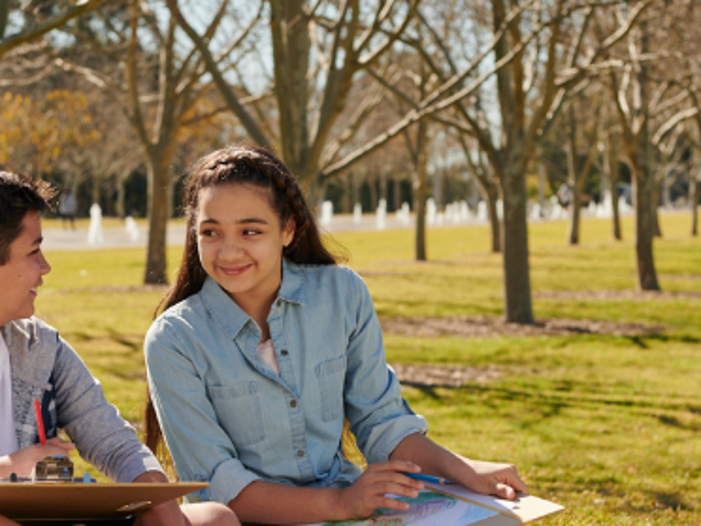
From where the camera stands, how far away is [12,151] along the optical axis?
38.9 meters

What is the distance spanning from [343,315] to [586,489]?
360 centimetres

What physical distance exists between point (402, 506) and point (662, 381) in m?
9.15

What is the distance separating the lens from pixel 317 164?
11.0 metres

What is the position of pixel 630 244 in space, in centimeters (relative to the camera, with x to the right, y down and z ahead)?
(758, -51, 3503)

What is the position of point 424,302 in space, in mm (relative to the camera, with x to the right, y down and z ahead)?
(1112, 593, 19248)

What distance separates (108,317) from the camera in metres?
16.4

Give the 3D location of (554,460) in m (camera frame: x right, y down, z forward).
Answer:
(1.32, 1.27, 8.30)

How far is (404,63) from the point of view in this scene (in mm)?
21784

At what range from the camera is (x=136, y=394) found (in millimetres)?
10530

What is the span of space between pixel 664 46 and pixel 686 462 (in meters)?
10.9

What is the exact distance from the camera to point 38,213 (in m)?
3.69

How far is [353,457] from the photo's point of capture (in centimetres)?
444

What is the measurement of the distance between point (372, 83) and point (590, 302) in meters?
7.47

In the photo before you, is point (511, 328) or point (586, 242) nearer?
point (511, 328)

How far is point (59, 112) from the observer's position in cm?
3768

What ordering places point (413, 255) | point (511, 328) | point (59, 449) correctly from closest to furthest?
point (59, 449) < point (511, 328) < point (413, 255)

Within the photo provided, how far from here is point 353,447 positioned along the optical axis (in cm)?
442

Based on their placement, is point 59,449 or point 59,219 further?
point 59,219

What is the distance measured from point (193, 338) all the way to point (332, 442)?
22.9 inches

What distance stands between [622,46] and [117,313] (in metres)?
8.48

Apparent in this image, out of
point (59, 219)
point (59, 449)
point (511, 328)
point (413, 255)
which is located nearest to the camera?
point (59, 449)
